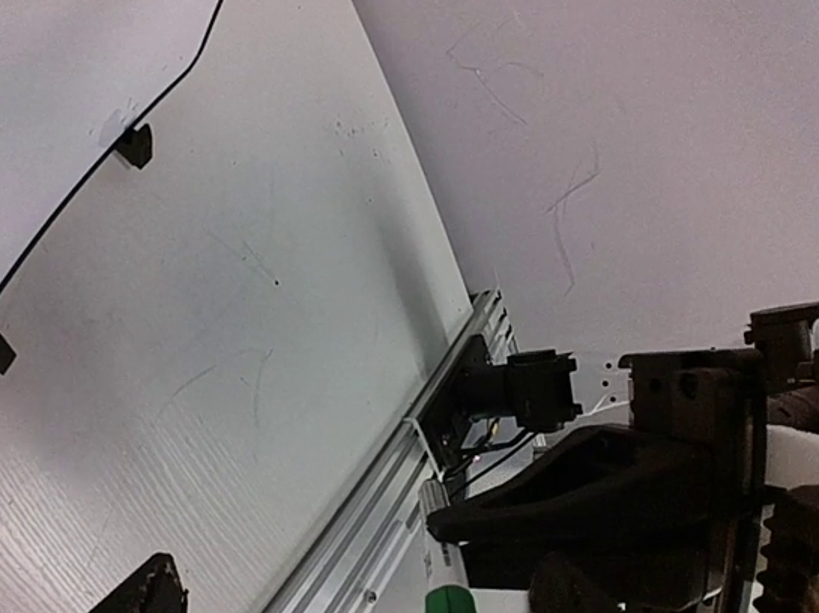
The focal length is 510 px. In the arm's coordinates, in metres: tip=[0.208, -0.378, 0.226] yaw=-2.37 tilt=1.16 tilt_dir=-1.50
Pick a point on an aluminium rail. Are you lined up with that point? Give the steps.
Aluminium rail: at (346, 571)
Spot straight below the gripper: (11, 500)
Gap right in the image ≈ 0.269 m
Gap up in the image ≈ -0.051 m
Image right, in the arm's axes = (cos(yaw), sin(yaw)) = (cos(-2.37), sin(-2.37)) = (-0.717, -0.697)
Image up, in the arm's axes = (-sin(yaw), cos(yaw)) = (0.697, -0.717)
Move = gap right × image right + gap up × image up = 0.269 × (-0.717, -0.697) + (-0.051) × (0.697, -0.717) = (-0.228, -0.151) m
New position = tip + move = (0.208, -0.378) + (-0.228, -0.151) = (-0.020, -0.529) m
Length of the move = √((-0.228)² + (-0.151)²) = 0.273 m
Lined up (within 0.02 m)? 0.273 ≥ 0.02, so no
